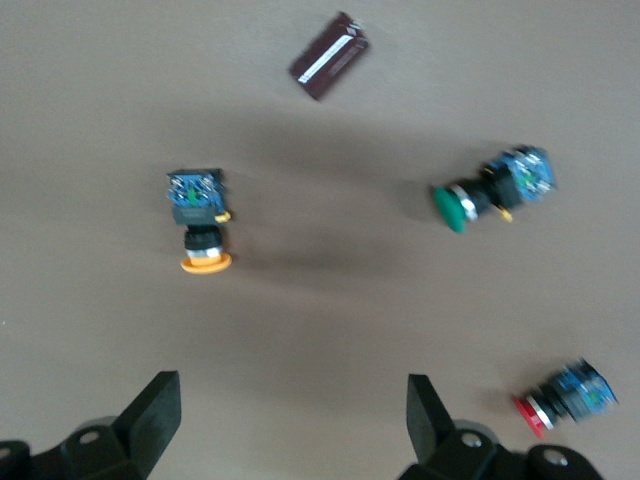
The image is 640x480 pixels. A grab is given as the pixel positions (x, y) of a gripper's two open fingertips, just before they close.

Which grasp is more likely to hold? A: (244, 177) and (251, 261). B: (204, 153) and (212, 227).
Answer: B

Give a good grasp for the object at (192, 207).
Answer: [[166, 192], [240, 191]]

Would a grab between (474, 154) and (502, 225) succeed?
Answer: Yes

